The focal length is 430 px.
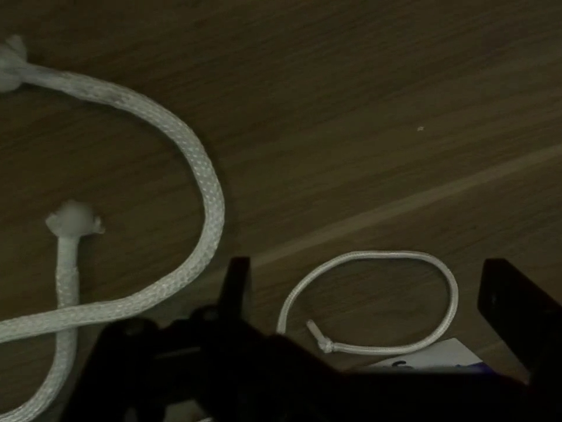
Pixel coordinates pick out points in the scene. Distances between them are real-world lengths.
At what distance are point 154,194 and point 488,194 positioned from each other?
0.26 m

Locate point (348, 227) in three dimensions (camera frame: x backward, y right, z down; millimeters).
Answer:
(-330, 52, 12)

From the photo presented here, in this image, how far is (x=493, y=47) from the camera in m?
0.32

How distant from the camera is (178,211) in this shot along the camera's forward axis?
30.1 cm

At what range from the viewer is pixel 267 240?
321mm

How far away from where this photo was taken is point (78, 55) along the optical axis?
0.27m

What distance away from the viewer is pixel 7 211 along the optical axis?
283mm

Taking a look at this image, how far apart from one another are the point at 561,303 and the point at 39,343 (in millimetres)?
443

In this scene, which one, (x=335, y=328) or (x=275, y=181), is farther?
(x=335, y=328)

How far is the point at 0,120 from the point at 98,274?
0.12 m

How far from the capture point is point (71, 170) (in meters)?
0.28

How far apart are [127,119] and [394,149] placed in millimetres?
190

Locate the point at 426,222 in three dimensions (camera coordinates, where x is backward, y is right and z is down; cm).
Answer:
(-34.3, 11.7, 0.9)

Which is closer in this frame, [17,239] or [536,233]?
[17,239]

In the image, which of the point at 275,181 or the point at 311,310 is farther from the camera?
the point at 311,310

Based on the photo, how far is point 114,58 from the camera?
0.27m

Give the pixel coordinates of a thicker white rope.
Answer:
(211, 196)

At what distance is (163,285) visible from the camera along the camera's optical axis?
29.2 cm
